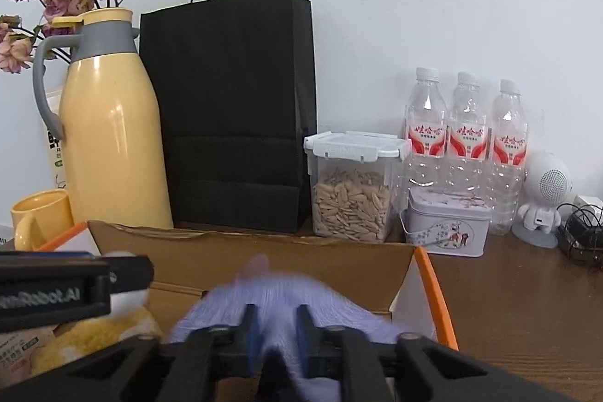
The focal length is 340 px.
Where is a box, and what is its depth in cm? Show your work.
Location: (353, 168)
Edges: (310, 182), (396, 189)
Apparent span = sqrt((396 - 310)**2 + (189 - 182)**2) = 86 px
Real span ~ 10.5 cm
Distance from the camera = focal length * real span / apparent span = 340 * 10.5 / 86 = 41.5 cm
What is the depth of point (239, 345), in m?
0.089
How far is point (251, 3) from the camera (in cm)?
36.0
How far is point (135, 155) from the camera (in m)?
0.377
